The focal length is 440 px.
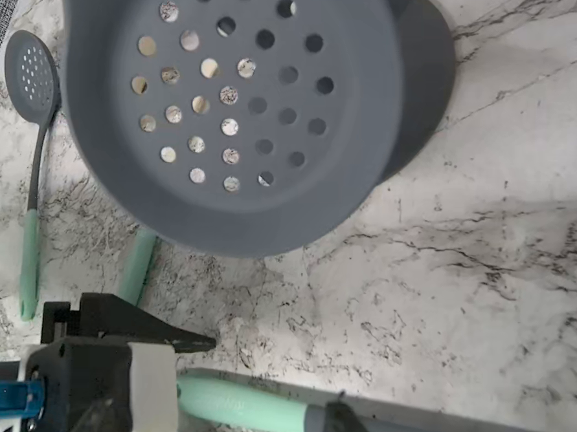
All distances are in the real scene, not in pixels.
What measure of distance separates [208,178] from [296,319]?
0.13 metres

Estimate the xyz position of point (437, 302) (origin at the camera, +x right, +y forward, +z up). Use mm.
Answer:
(68, 224, -37)

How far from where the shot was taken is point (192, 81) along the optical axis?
0.451ft

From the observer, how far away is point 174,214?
154 mm

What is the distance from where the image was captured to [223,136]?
14.6 cm

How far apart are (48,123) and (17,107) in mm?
68

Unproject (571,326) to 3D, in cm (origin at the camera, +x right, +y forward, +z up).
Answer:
(11.0, 19.7, -4.0)

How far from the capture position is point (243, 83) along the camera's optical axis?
0.450ft

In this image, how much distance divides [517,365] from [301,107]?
141 mm

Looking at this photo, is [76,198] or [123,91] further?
[76,198]

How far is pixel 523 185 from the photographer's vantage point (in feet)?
0.72

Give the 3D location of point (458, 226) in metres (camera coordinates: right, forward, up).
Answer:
(0.079, 0.228, -0.003)

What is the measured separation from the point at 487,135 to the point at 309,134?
12.8 centimetres

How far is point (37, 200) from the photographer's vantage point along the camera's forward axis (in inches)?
17.12

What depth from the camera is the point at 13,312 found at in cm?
41.7

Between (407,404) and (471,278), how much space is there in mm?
62

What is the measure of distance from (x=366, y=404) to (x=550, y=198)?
12.2 centimetres

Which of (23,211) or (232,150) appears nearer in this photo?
(232,150)

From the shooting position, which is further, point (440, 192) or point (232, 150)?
point (440, 192)

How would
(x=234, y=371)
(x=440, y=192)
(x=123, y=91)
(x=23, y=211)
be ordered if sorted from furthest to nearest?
(x=23, y=211) > (x=234, y=371) > (x=440, y=192) > (x=123, y=91)

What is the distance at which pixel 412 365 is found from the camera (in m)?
0.22

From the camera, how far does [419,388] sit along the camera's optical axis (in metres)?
0.22

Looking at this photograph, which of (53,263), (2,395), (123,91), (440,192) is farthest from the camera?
(53,263)
